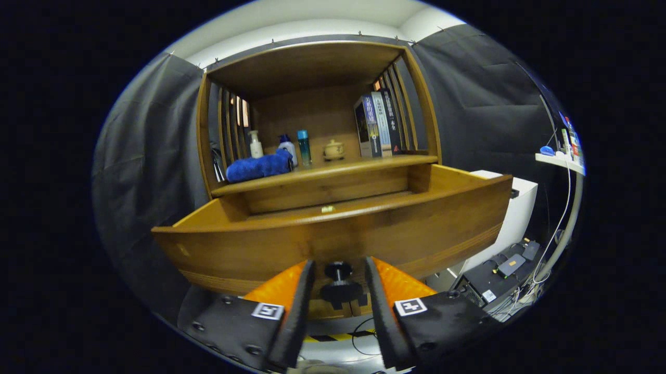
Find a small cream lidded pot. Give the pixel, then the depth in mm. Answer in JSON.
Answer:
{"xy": [333, 149], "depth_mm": 592}

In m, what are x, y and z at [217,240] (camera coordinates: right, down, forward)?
(-0.124, 0.055, 0.137)

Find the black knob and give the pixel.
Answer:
[339,283]

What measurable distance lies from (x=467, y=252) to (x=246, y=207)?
1.779 ft

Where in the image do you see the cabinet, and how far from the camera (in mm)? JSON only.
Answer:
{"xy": [312, 67], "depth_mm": 395}

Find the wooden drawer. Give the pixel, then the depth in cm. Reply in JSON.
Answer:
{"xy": [333, 233], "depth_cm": 14.2}

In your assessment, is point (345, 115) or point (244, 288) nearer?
point (244, 288)

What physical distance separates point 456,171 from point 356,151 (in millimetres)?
468

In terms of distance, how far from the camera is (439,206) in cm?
14.5

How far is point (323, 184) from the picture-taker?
0.47m

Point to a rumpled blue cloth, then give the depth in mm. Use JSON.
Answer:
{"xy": [259, 166], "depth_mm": 383}

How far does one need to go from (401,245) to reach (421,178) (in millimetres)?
311

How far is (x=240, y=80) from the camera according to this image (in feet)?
1.18

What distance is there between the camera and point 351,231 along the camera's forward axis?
14.3 cm

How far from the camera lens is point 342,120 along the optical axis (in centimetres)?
63.9

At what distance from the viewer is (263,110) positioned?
590mm

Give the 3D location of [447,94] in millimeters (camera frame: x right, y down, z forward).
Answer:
(824, -857, 857)

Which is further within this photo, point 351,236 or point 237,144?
point 237,144

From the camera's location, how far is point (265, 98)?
57.2 cm

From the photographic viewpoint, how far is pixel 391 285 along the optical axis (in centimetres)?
9.2

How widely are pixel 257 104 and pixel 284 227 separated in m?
0.71

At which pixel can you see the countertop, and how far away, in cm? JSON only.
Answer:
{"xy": [322, 174], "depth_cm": 33.6}

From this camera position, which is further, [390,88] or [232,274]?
[390,88]
